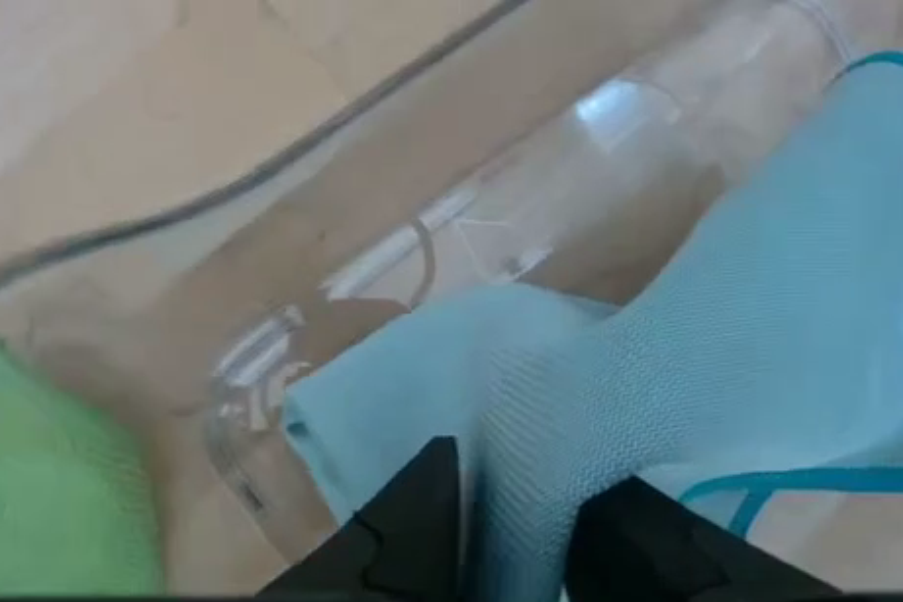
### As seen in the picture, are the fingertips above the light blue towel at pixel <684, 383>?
No.

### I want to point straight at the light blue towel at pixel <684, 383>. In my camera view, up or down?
To line up on the light blue towel at pixel <684, 383>, the camera view shows the gripper should go up.

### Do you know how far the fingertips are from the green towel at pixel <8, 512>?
Measured at the fingertips, my distance to the green towel at pixel <8, 512> is 119 mm.

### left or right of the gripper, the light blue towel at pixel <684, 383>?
Compared with the jaws, the light blue towel at pixel <684, 383> is off to the right.

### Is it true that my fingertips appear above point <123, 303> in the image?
No.

